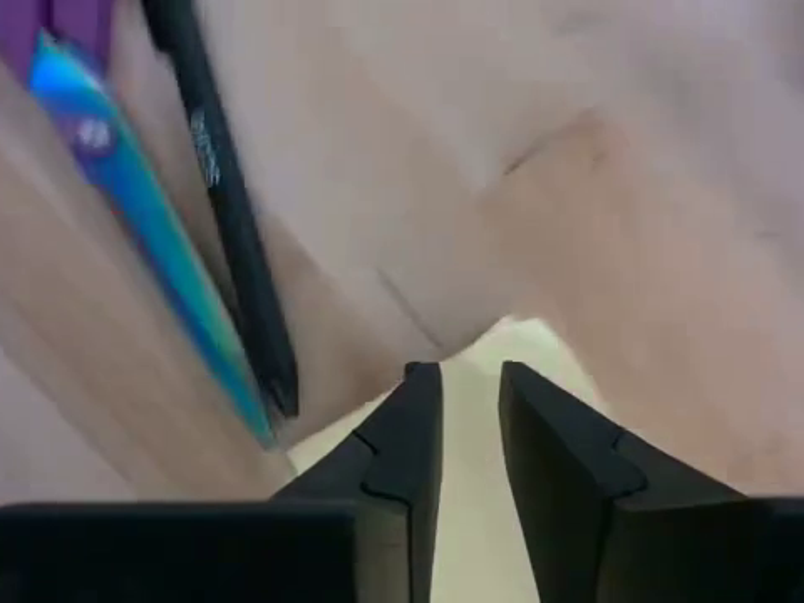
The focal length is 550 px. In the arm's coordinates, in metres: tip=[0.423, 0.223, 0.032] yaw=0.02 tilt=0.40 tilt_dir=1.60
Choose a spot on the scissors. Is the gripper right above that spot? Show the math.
Scissors: pixel (47, 34)
Where the gripper would land: (467, 372)
Offset right in the picture ≈ -0.110 m
Offset up in the picture ≈ 0.088 m
Picture right, in the arm's axes = (cos(yaw), sin(yaw)) = (cos(0.02), sin(0.02)) = (1.000, 0.020)
Picture up, in the arm's axes = (-sin(yaw), cos(yaw)) = (-0.020, 1.000)
Move = offset right × picture right + offset up × picture up = -0.110 × (1.000, 0.020) + 0.088 × (-0.020, 1.000) = (-0.112, 0.086) m
Target = tip + move = (0.423, 0.223) + (-0.112, 0.086) = (0.311, 0.309) m
Length of the move = √((-0.112)² + 0.086²) = 0.141 m
Lined up (within 0.02 m)? 0.141 ≥ 0.02, so no
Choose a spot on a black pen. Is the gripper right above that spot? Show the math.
Black pen: pixel (221, 164)
Where the gripper would land: (467, 372)
Offset right in the picture ≈ -0.066 m
Offset up in the picture ≈ 0.055 m
Picture right, in the arm's axes = (cos(yaw), sin(yaw)) = (cos(0.02), sin(0.02)) = (1.000, 0.020)
Picture up, in the arm's axes = (-sin(yaw), cos(yaw)) = (-0.020, 1.000)
Move = offset right × picture right + offset up × picture up = -0.066 × (1.000, 0.020) + 0.055 × (-0.020, 1.000) = (-0.067, 0.054) m
Target = tip + move = (0.423, 0.223) + (-0.067, 0.054) = (0.356, 0.277) m
Length of the move = √((-0.067)² + 0.054²) = 0.086 m
Lined up (within 0.02 m)? 0.086 ≥ 0.02, so no
